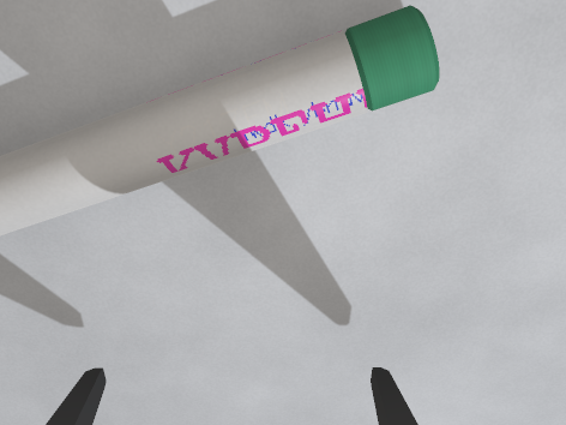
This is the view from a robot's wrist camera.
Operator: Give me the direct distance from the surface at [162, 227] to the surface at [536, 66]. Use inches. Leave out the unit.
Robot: 3.7
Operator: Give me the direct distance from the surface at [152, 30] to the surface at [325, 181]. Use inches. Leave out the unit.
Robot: 2.0
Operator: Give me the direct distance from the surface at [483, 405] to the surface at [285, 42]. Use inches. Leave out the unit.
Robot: 5.4
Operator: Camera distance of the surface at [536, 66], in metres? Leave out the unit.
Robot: 0.098
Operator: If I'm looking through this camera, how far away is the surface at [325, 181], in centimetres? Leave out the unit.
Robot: 11.2
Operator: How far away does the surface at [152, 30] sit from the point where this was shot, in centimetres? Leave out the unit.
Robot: 9.2
